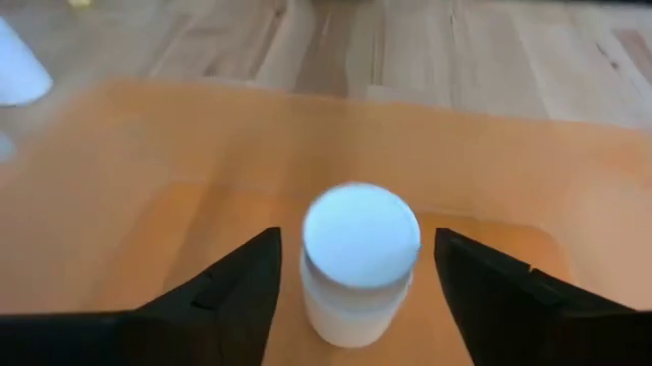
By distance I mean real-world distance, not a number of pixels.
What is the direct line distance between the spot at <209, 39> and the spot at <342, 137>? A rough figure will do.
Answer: Close to 21 centimeters.
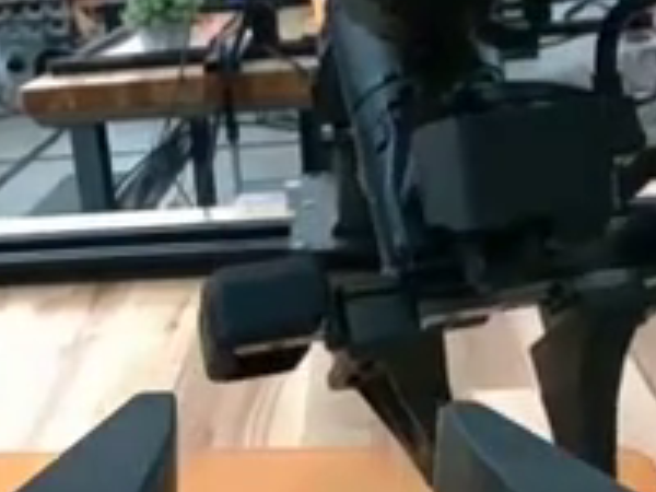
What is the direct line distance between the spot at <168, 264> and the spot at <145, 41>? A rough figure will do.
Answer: Close to 117 centimeters.
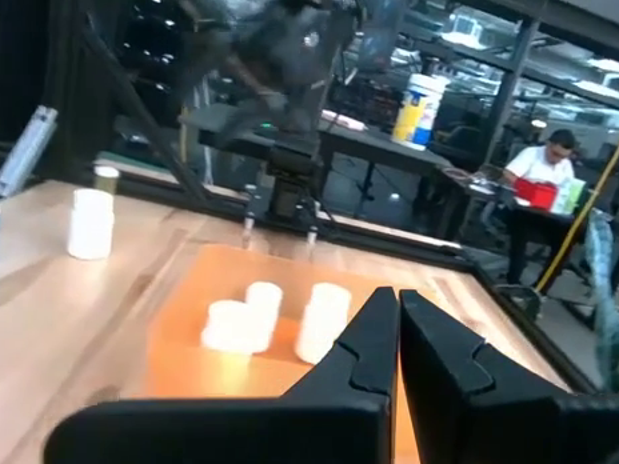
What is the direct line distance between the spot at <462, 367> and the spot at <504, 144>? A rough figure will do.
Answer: Close to 390 centimeters.
